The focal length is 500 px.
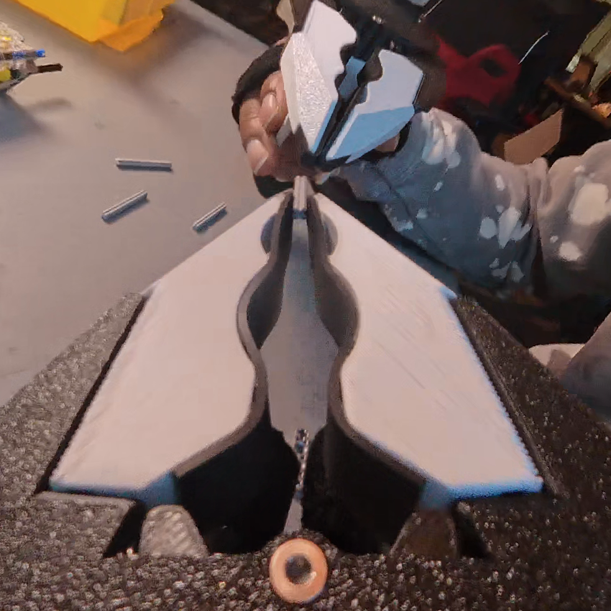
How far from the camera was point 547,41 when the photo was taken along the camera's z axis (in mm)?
1222

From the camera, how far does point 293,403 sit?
0.838 ft

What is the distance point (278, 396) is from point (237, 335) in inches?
6.65

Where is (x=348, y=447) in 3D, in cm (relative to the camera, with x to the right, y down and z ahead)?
(0.6, 1.9, 7.3)

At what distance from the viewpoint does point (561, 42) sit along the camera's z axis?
1.222m

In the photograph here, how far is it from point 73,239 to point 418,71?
19.1 centimetres

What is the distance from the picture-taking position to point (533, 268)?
0.447 meters

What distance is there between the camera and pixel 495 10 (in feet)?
4.235

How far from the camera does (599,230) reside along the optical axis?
1.273 ft

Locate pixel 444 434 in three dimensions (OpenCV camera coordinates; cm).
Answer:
(2.0, 1.8, 7.3)

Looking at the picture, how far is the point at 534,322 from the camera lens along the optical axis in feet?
1.668

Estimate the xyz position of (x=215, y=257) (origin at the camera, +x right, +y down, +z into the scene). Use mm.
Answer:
(-19, -11, 107)

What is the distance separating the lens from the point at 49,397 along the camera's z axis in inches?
3.06

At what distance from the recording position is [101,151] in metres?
0.310
